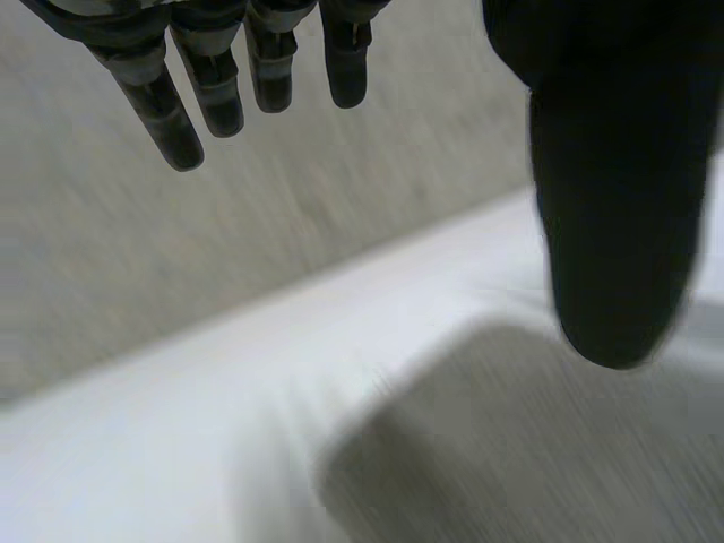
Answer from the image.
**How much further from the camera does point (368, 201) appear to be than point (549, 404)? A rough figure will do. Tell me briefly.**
33 cm more distance.

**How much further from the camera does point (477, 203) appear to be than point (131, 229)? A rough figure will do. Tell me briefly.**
20 cm more distance.

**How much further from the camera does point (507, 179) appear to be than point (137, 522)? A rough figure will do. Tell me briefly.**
47 cm more distance.

